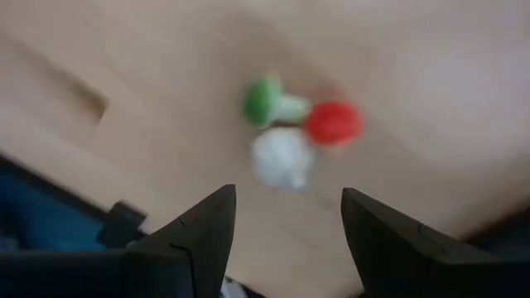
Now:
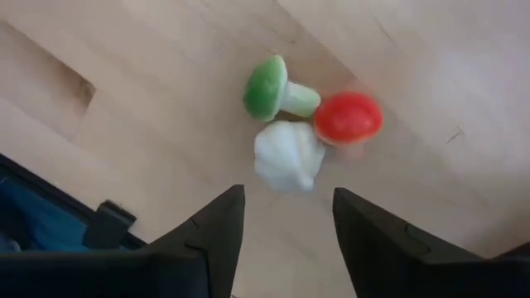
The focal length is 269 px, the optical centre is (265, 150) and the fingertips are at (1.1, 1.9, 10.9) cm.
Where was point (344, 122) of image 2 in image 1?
[330, 129]
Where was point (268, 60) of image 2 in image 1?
[265, 79]
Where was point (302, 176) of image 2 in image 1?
[296, 175]
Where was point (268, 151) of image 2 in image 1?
[265, 155]
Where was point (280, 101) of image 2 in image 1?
[275, 112]
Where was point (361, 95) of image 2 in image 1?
[344, 104]
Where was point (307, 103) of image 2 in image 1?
[298, 110]
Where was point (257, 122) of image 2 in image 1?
[255, 128]
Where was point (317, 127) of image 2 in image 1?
[308, 132]
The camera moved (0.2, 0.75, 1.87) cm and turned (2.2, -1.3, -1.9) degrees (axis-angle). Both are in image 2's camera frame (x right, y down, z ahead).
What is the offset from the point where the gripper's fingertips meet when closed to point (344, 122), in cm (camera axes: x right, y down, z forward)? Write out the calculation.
Match in image 1: (330, 129)
Lens distortion: small
With the camera's turn undone = (330, 129) rotated by (-2.2, 1.3, 1.9) degrees = (337, 142)
Disparity in y = 142 − 122 = 20 px
Pixels from centre = 142 − 150 = -8 px
Depth = (focal length × move down − pixels from centre × move ahead) ÷ disparity = (269 × 0.75 − (-8) × 1.87) ÷ 20 = (201.75 − (-14.96)) ÷ 20 = 216.71 ÷ 20 = 10.8 cm
Right of the camera = (x − centre x) × depth ÷ focal length = (344 − 265) × 10.8 ÷ 269 = 3.2 cm
Down from the camera = (y − centre y) × depth ÷ focal length = (122 − 150) × 10.8 ÷ 269 = -1.1 cm
Offset = (right, down, depth) − fingertips = (3.2, -1.1, 10.8) − (1.1, 1.9, 10.9) = (2.1, -3.0, -0.1) cm
Between the fingers? no
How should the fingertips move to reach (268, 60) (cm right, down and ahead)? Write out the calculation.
Match in image 1: (265, 79)
Lens distortion: small
With the camera's turn undone = (265, 79) rotated by (-2.2, 1.3, 1.9) degrees = (273, 90)
Disparity in y = 90 − 60 = 30 px
Pixels from centre = 90 − 150 = -60 px
Depth = (focal length × move down − pixels from centre × move ahead) ÷ disparity = (269 × 0.75 − (-60) × 1.87) ÷ 30 = (201.75 − (-112.2)) ÷ 30 = 313.95 ÷ 30 = 10.5 cm
Right of the camera = (x − centre x) × depth ÷ focal length = (268 − 265) × 10.5 ÷ 269 = 0.1 cm
Down from the camera = (y − centre y) × depth ÷ focal length = (60 − 150) × 10.5 ÷ 269 = -3.5 cm
Offset = (right, down, depth) − fingertips = (0.1, -3.5, 10.5) − (1.1, 1.9, 10.9) = (-1.0, -5.4, -0.4) cm
Between the fingers? no
